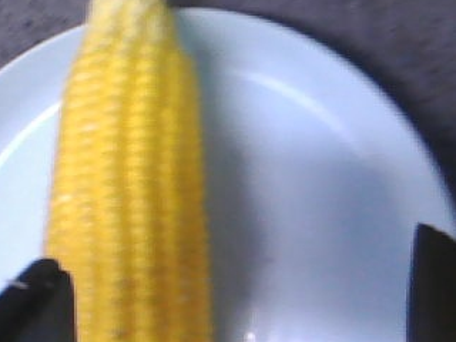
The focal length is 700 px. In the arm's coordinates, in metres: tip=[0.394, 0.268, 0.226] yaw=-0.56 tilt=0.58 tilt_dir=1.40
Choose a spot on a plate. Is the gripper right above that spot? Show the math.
Plate: at (324, 178)
Going straight down, the gripper lands at: (326, 273)
Error right in the image ≈ 0.000 m
Error up in the image ≈ 0.027 m
Image right, in the arm's axes = (cos(yaw), sin(yaw)) = (cos(-0.56), sin(-0.56)) = (0.847, -0.531)
Image up, in the arm's axes = (-sin(yaw), cos(yaw)) = (0.531, 0.847)
Move = error right × image right + error up × image up = 0.000 × (0.847, -0.531) + 0.027 × (0.531, 0.847) = (0.014, 0.023) m
Goal = tip + move = (0.394, 0.268) + (0.014, 0.023) = (0.408, 0.291) m
Length of the move = √(0.014² + 0.023²) = 0.027 m
Lined up (within 0.02 m)? 0.027 ≥ 0.02, so no
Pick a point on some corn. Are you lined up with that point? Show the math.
Corn: at (127, 201)
Going straight down, the gripper lands at: (326, 273)
Error right in the image ≈ -0.043 m
Error up in the image ≈ 0.020 m
Image right, in the arm's axes = (cos(yaw), sin(yaw)) = (cos(-0.56), sin(-0.56)) = (0.847, -0.531)
Image up, in the arm's axes = (-sin(yaw), cos(yaw)) = (0.531, 0.847)
Move = error right × image right + error up × image up = -0.043 × (0.847, -0.531) + 0.020 × (0.531, 0.847) = (-0.026, 0.040) m
Goal = tip + move = (0.394, 0.268) + (-0.026, 0.040) = (0.368, 0.308) m
Length of the move = √((-0.026)² + 0.040²) = 0.048 m
Lined up (within 0.02 m)? 0.048 ≥ 0.02, so no
